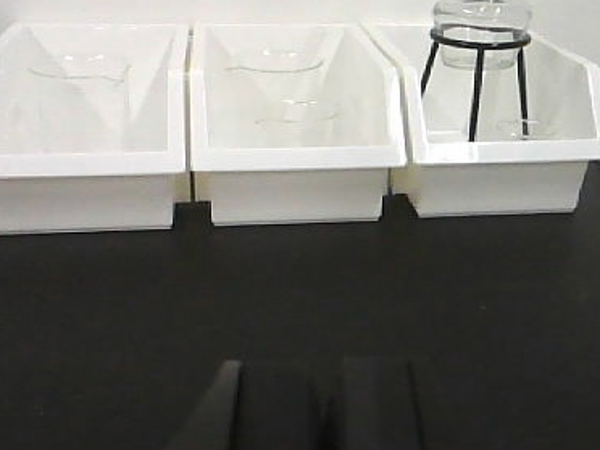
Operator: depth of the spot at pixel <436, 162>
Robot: The range from the camera to the spot at pixel <436, 162> is 22.6 inches.
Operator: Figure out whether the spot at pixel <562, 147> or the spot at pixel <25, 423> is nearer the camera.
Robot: Comparing the spot at pixel <25, 423> and the spot at pixel <562, 147>, the smaller distance from the camera belongs to the spot at pixel <25, 423>.
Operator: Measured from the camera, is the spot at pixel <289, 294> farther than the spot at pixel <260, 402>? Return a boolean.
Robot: True
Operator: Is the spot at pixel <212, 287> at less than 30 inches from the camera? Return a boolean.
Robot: True
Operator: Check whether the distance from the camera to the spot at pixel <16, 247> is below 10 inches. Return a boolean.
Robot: False
